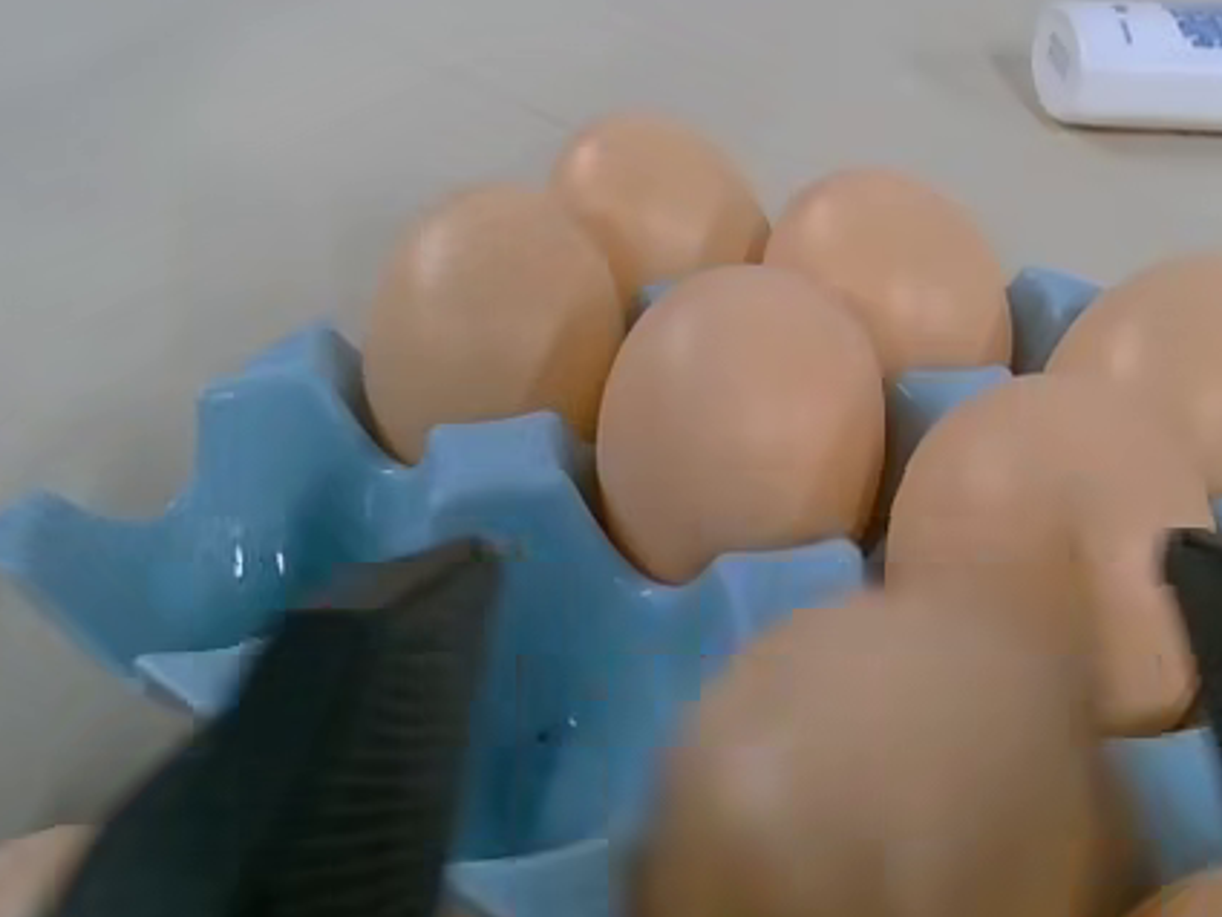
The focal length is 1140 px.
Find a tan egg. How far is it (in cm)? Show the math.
Position in the image: (871, 235)
Opposite edges: (811, 184), (1004, 363)
Size in the image = √((1004 − 811)² + (363 − 184)²) = 263 px
Real size ≈ 5.1 cm
Distance from the camera = focal length × real size ÷ size in the image = 1140 × 5.1 ÷ 263 = 22.1 cm
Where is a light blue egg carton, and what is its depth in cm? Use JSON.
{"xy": [295, 529], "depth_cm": 17.7}
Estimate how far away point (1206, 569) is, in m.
0.095
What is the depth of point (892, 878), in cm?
9.9
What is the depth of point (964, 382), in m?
0.189
